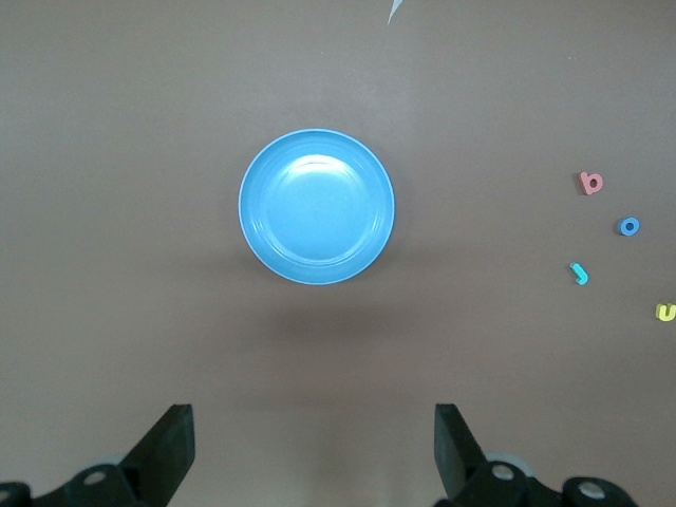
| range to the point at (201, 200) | 53.9 cm |
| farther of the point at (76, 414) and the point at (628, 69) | The point at (76, 414) |
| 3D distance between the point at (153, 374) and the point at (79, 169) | 29.8 cm |
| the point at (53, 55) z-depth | 49.9 cm |
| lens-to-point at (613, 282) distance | 57.4 cm |
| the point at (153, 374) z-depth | 58.9 cm |
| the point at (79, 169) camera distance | 52.8 cm |
